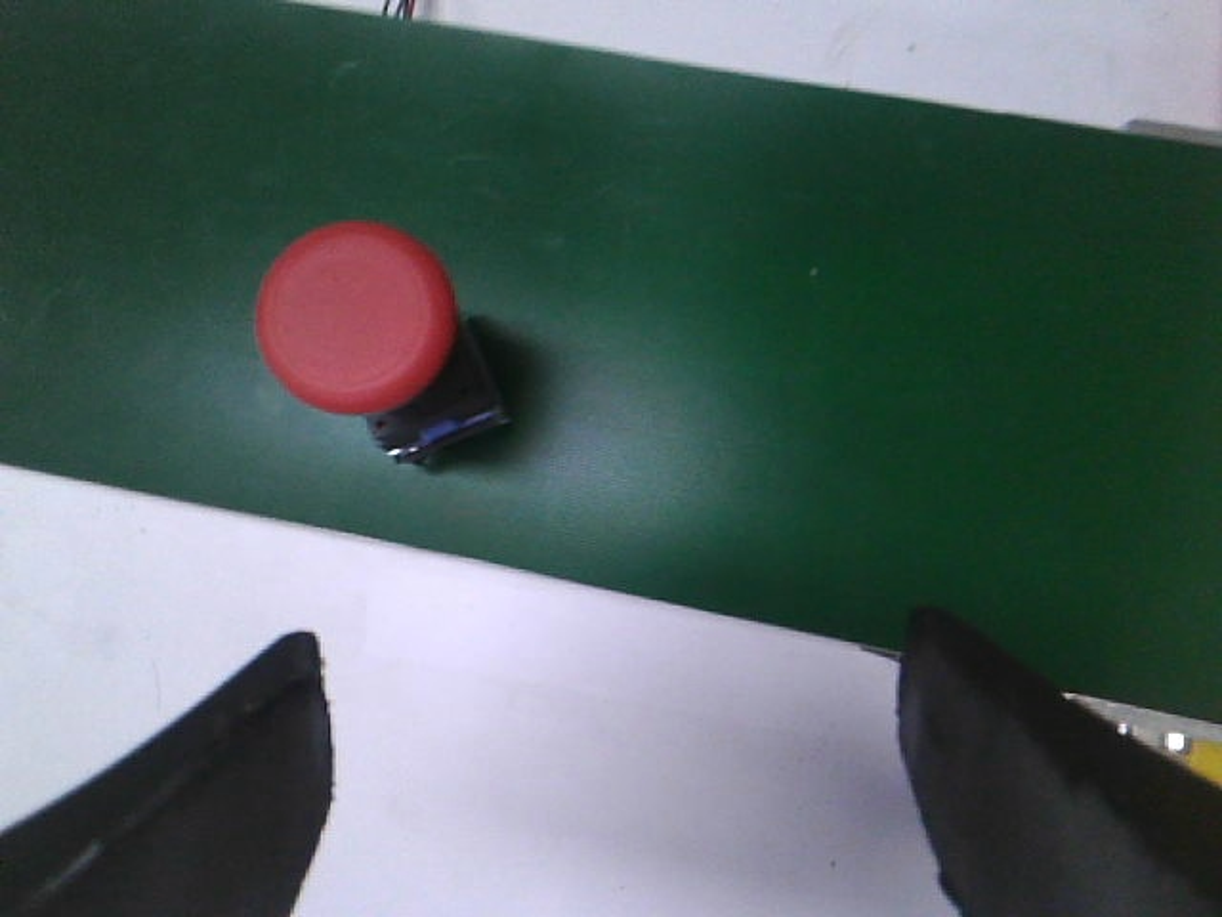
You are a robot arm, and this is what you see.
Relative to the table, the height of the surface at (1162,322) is 6.7 cm.
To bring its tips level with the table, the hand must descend 19.4 cm.
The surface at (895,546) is 6.9 cm above the table.
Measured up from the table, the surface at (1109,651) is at 6.9 cm.
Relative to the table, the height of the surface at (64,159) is 6.7 cm.
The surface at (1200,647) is 6.9 cm above the table.
